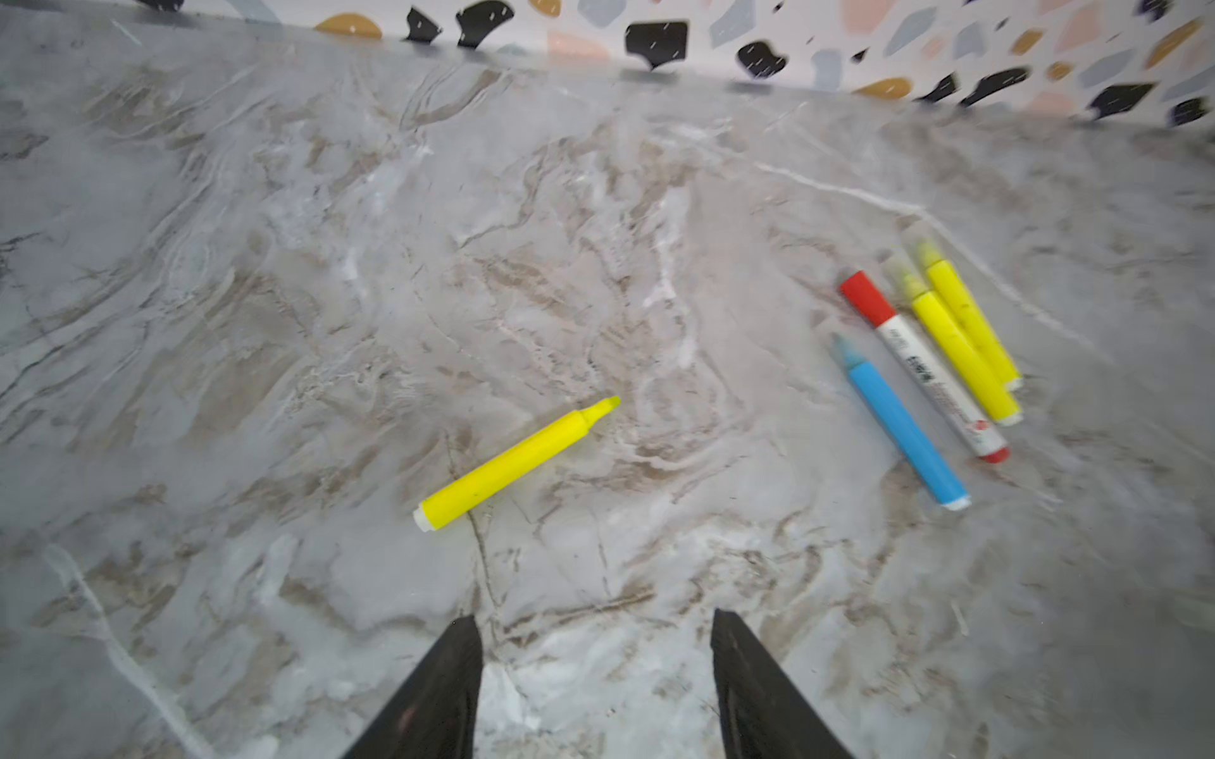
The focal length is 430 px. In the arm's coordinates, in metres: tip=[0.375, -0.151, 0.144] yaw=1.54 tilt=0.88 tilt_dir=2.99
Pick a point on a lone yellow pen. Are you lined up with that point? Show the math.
Lone yellow pen: pixel (516, 463)
Going straight down, the gripper lands at: (558, 618)
Error right in the image ≈ -0.025 m
Error up in the image ≈ 0.070 m
Image right, in the arm's axes = (cos(yaw), sin(yaw)) = (cos(1.54), sin(1.54)) = (0.031, 1.000)
Image up, in the arm's axes = (-sin(yaw), cos(yaw)) = (-1.000, 0.031)
Move = error right · image right + error up · image up = -0.025 · (0.031, 1.000) + 0.070 · (-1.000, 0.031) = (-0.071, -0.023) m
Goal = tip + move = (0.375, -0.151) + (-0.071, -0.023) = (0.304, -0.174) m
Distance to move = √((-0.071)² + (-0.023)²) = 0.075 m
Lined up (within 0.02 m)? 0.075 ≥ 0.02, so no
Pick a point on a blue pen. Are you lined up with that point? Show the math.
Blue pen: pixel (900, 424)
Going straight down, the gripper lands at: (558, 618)
Error right in the image ≈ 0.211 m
Error up in the image ≈ 0.101 m
Image right, in the arm's axes = (cos(yaw), sin(yaw)) = (cos(1.54), sin(1.54)) = (0.031, 1.000)
Image up, in the arm's axes = (-sin(yaw), cos(yaw)) = (-1.000, 0.031)
Move = error right · image right + error up · image up = 0.211 · (0.031, 1.000) + 0.101 · (-1.000, 0.031) = (-0.094, 0.214) m
Goal = tip + move = (0.375, -0.151) + (-0.094, 0.214) = (0.281, 0.063) m
Distance to move = √((-0.094)² + 0.214²) = 0.234 m
Lined up (within 0.02 m)? 0.234 ≥ 0.02, so no
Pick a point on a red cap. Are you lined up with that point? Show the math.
Red cap: pixel (866, 298)
Going straight down, the gripper lands at: (558, 618)
Error right in the image ≈ 0.207 m
Error up in the image ≈ 0.186 m
Image right, in the arm's axes = (cos(yaw), sin(yaw)) = (cos(1.54), sin(1.54)) = (0.031, 1.000)
Image up, in the arm's axes = (-sin(yaw), cos(yaw)) = (-1.000, 0.031)
Move = error right · image right + error up · image up = 0.207 · (0.031, 1.000) + 0.186 · (-1.000, 0.031) = (-0.180, 0.213) m
Goal = tip + move = (0.375, -0.151) + (-0.180, 0.213) = (0.195, 0.062) m
Distance to move = √((-0.180)² + 0.213²) = 0.279 m
Lined up (within 0.02 m)? 0.279 ≥ 0.02, so no
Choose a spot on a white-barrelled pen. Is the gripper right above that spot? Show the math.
White-barrelled pen: pixel (934, 378)
Going straight down, the gripper lands at: (558, 618)
Error right in the image ≈ 0.241 m
Error up in the image ≈ 0.130 m
Image right, in the arm's axes = (cos(yaw), sin(yaw)) = (cos(1.54), sin(1.54)) = (0.031, 1.000)
Image up, in the arm's axes = (-sin(yaw), cos(yaw)) = (-1.000, 0.031)
Move = error right · image right + error up · image up = 0.241 · (0.031, 1.000) + 0.130 · (-1.000, 0.031) = (-0.123, 0.245) m
Goal = tip + move = (0.375, -0.151) + (-0.123, 0.245) = (0.252, 0.094) m
Distance to move = √((-0.123)² + 0.245²) = 0.274 m
Lined up (within 0.02 m)? 0.274 ≥ 0.02, so no
